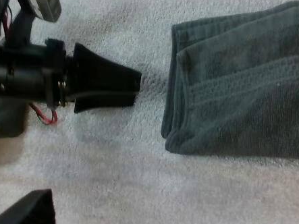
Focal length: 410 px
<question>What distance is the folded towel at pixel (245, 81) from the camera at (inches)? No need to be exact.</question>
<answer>I'd estimate 16 inches.</answer>
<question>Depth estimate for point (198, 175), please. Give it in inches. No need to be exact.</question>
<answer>16 inches.</answer>
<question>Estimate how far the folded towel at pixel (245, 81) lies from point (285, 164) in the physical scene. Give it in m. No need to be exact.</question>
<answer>The distance is about 0.09 metres.</answer>
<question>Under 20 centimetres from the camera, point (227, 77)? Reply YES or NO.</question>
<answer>NO</answer>
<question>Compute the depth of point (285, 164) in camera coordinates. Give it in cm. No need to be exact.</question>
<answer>Looks like 37 centimetres.</answer>
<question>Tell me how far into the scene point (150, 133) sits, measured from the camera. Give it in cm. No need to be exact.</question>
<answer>The depth is 45 centimetres.</answer>
